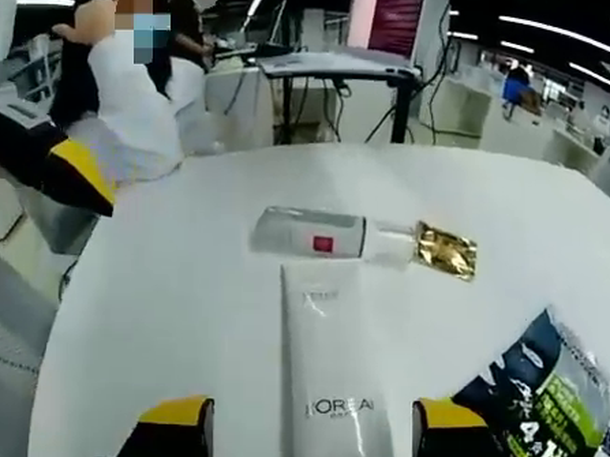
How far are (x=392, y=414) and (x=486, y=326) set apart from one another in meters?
0.103

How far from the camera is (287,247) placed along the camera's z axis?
231 mm

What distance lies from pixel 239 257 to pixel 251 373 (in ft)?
0.338

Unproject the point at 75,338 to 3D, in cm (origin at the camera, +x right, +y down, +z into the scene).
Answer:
(-17.3, 7.5, 15.3)

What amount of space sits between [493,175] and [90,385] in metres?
0.576

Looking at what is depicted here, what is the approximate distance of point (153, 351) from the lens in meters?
0.154

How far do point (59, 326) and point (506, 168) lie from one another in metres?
0.692

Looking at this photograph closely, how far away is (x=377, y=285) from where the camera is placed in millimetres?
206

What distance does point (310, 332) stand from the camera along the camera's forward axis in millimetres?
154

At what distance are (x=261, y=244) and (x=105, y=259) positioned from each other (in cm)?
15.3

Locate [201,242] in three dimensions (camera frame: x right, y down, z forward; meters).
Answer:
(-0.092, 0.011, 0.244)

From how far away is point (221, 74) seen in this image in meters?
1.503

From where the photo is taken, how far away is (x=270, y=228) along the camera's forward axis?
22.8 cm

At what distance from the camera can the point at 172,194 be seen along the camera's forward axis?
32.0cm

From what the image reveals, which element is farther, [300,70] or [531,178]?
[531,178]

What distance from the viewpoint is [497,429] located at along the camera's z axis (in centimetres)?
10.9

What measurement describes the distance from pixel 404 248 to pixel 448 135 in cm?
366.7

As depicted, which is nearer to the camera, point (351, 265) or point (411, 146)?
point (351, 265)

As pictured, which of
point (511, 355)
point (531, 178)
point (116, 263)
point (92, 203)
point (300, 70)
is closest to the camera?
point (92, 203)

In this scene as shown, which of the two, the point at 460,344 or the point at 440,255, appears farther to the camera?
the point at 440,255

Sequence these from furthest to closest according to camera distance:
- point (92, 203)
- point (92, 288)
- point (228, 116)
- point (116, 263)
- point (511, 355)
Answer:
point (228, 116) → point (116, 263) → point (92, 288) → point (511, 355) → point (92, 203)

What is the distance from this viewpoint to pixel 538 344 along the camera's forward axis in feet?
0.503

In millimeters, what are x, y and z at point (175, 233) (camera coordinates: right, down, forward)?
(-123, 3, 255)
